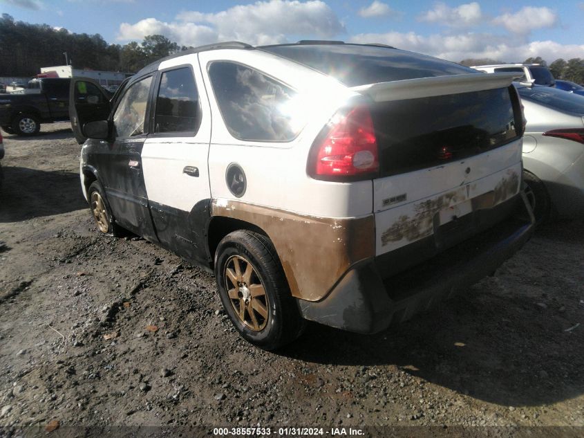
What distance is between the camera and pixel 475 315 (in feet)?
9.64

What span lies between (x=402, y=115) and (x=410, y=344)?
149 cm

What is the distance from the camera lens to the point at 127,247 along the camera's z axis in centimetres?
466

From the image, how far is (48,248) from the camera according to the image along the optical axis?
4738 millimetres

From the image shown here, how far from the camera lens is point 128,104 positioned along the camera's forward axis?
391 centimetres

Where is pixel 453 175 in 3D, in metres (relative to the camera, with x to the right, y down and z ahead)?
(0.90, -0.24, 2.29)

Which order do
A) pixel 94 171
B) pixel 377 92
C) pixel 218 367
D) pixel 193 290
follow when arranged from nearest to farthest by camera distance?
pixel 377 92 < pixel 218 367 < pixel 193 290 < pixel 94 171

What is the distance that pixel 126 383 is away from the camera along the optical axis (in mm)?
2463

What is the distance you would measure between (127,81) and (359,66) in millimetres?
2697

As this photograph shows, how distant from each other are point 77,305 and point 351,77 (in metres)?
2.85

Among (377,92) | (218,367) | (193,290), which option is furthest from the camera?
(193,290)

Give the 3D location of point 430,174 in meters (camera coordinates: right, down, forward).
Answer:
(0.74, -0.23, 2.17)

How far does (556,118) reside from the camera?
400 centimetres

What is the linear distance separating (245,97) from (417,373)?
1.94 metres

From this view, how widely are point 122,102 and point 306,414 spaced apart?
11.0 ft

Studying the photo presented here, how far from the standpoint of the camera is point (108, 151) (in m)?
4.05

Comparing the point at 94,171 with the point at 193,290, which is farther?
the point at 94,171

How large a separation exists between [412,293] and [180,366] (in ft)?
4.99

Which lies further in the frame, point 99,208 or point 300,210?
point 99,208

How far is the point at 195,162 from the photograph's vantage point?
277 centimetres

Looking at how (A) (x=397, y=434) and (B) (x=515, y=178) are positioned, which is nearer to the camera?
(A) (x=397, y=434)

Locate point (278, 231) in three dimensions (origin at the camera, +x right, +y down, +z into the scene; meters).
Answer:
(-0.07, 0.07, 2.23)

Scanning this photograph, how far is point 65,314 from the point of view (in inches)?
129
